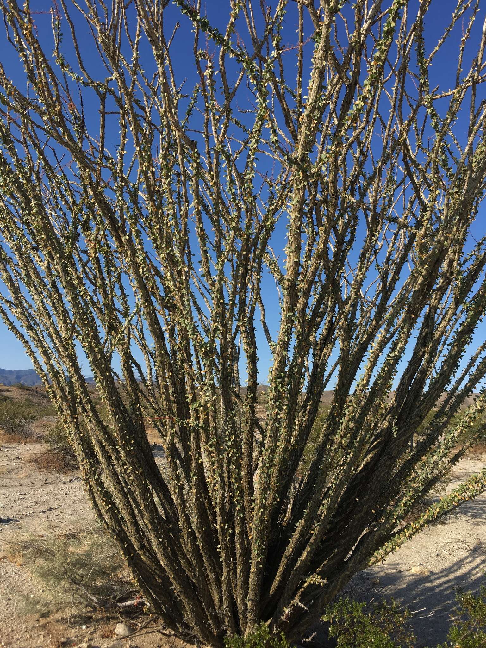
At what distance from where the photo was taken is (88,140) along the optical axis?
290 cm

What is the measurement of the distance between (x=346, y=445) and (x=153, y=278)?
151cm

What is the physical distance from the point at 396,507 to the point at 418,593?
11.2 ft

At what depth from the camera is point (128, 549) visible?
2.78 meters

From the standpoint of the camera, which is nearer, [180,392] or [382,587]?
[180,392]

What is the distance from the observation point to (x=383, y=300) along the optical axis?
104 inches

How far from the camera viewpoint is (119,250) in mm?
2604

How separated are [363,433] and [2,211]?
104 inches

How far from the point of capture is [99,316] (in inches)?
116

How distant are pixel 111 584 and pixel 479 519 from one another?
6103mm

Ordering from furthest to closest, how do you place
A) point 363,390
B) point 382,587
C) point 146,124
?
point 382,587 → point 146,124 → point 363,390

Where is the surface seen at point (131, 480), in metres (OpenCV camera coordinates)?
(-0.71, 0.99, 2.67)

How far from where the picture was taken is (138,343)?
313cm

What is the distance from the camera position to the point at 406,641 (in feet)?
8.71

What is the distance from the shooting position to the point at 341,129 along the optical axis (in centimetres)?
195

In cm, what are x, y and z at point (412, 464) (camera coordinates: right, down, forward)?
(104, 87, 260)

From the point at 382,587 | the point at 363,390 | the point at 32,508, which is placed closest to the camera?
the point at 363,390

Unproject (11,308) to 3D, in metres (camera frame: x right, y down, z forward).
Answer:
(-1.60, -0.11, 2.92)

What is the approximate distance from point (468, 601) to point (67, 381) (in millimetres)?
3128

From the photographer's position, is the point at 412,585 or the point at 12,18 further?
the point at 412,585

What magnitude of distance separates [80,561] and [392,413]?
3686 millimetres

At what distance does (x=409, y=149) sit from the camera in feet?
8.91
